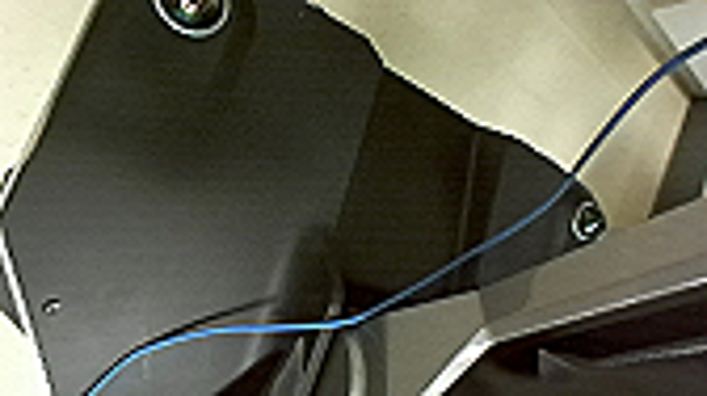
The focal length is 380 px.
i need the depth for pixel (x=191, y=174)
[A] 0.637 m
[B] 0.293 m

B

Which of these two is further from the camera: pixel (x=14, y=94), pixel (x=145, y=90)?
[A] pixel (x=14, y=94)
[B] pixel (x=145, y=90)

A

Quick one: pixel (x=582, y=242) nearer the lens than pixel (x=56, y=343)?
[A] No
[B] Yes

A

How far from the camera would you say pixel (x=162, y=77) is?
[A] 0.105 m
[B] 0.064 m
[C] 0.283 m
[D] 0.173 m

C

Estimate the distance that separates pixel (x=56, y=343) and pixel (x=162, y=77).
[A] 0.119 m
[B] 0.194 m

B

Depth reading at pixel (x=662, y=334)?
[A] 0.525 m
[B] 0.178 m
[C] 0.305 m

B

